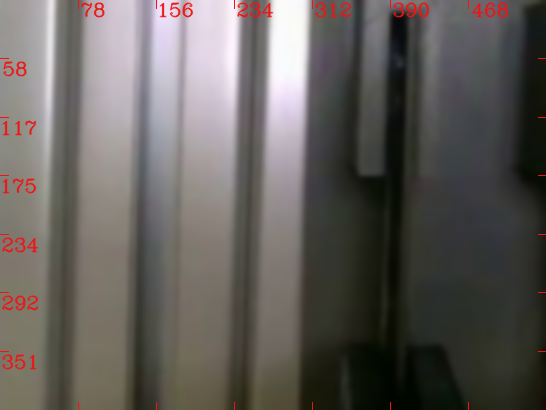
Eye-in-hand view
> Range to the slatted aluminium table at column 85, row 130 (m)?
0.182 meters.
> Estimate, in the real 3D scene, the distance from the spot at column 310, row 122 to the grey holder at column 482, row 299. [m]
0.052 meters.
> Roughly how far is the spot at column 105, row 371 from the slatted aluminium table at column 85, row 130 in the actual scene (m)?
0.053 meters.
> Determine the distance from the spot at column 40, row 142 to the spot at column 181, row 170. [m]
0.031 meters.
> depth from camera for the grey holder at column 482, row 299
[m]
0.174 meters.
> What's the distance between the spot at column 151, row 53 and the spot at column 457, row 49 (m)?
0.066 meters.
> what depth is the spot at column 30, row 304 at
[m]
0.186 meters.
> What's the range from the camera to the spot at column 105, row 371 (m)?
0.188 meters.
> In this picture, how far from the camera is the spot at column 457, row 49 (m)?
0.168 meters.
